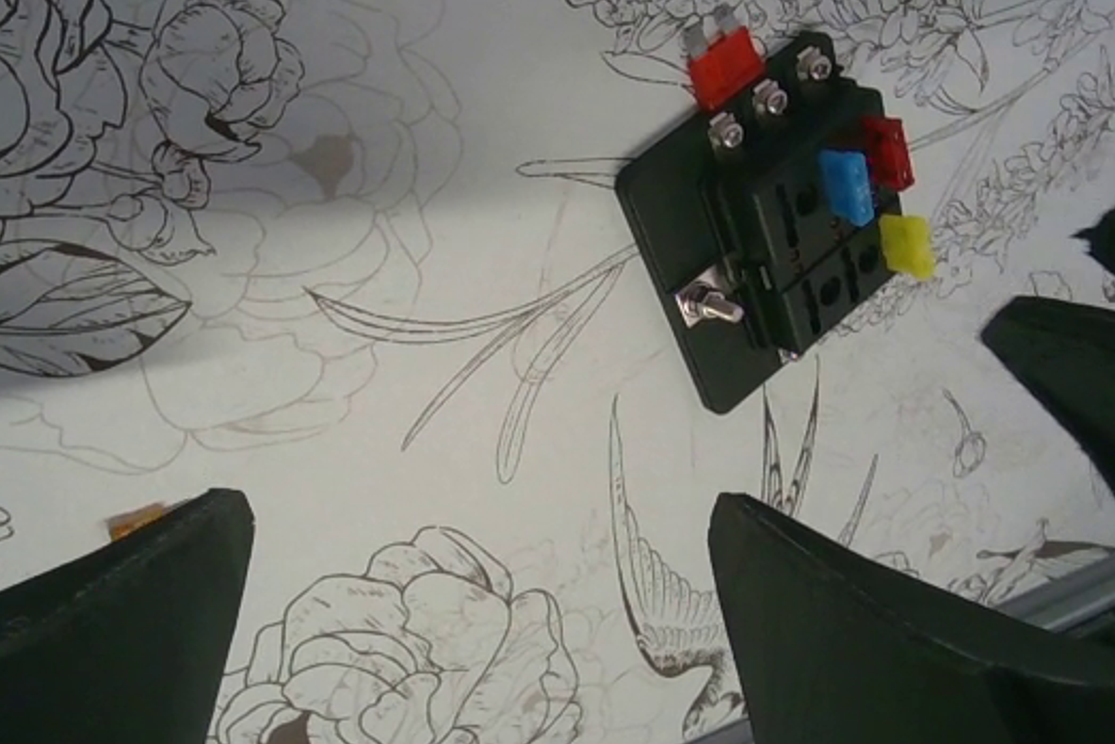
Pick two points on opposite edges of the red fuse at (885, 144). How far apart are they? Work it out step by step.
Physical size: about 1.9 cm
Endpoints: (880, 117), (894, 190)
Size in pixels = sqrt((894 - 880)^2 + (190 - 117)^2) = 74 px
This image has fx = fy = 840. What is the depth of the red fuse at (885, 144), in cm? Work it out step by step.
Distance = focal length * physical size / size in pixels = 840 * 1.9 / 74 = 21.6 cm
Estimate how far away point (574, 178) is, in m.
0.201
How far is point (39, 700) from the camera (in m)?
0.079
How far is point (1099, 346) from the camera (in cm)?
13.8
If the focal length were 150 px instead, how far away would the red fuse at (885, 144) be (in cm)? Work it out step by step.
Distance = focal length * physical size / size in pixels = 150 * 1.9 / 74 = 3.9 cm
